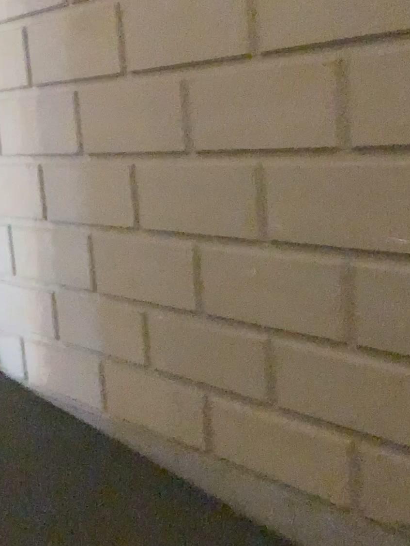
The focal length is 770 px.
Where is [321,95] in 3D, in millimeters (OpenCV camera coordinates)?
(326, -498, 2144)

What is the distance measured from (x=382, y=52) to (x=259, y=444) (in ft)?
4.45

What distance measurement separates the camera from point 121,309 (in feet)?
10.2

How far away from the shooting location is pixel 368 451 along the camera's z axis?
88.6 inches

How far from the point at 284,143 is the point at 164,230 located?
679 millimetres

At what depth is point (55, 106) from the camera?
3.22m

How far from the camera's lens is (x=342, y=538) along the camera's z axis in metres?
2.37

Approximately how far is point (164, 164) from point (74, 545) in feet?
4.29

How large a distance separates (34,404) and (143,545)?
50.2 inches

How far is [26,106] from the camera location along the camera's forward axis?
3.39m

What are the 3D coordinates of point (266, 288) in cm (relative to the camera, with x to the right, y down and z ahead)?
(20, 5, 245)

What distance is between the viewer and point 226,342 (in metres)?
2.65

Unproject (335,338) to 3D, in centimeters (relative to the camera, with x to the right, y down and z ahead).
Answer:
(39, 20, 227)

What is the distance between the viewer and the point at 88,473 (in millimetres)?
2973

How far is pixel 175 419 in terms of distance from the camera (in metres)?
2.95

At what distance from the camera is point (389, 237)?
6.73 ft
